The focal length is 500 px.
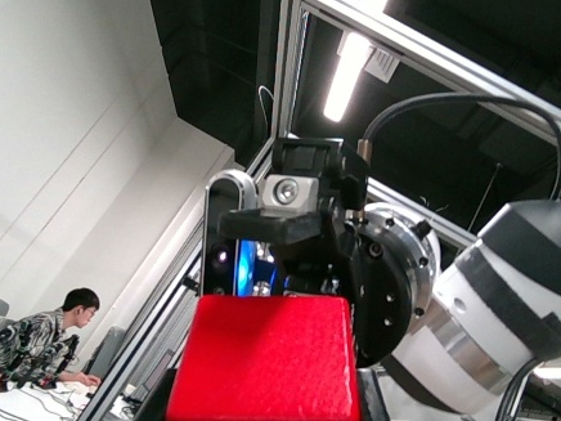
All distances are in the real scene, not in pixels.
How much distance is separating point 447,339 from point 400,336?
0.278 ft

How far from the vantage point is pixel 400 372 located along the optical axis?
0.369 metres

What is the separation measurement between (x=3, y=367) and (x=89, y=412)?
1.369m

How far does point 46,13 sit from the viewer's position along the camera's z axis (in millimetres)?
3155

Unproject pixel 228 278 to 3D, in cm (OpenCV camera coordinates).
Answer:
(-2.4, 3.1, 23.1)

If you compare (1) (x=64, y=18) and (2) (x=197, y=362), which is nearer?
(2) (x=197, y=362)

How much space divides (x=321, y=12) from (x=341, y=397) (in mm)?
821

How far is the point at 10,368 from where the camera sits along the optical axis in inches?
90.70

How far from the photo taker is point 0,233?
3609 mm

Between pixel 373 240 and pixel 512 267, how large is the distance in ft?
0.416

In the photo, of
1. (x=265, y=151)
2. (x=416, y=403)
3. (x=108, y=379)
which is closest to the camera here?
(x=416, y=403)

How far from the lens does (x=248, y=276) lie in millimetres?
244

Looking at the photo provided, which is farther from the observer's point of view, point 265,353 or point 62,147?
point 62,147

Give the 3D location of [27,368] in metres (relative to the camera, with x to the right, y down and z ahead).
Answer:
(-1.233, 0.773, 2.476)

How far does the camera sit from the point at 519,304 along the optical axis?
1.106 feet

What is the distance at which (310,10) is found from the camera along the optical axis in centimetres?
85.5

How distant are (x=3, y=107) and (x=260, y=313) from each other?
11.468 ft

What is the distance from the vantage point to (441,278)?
0.382 m

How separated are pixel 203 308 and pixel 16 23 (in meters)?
3.383

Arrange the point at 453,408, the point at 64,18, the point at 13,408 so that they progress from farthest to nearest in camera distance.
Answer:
the point at 64,18, the point at 13,408, the point at 453,408

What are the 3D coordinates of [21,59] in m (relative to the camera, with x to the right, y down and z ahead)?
(-1.592, -0.927, 3.103)

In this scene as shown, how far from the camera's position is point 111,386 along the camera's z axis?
1.165m

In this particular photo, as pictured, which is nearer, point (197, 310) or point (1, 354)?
point (197, 310)
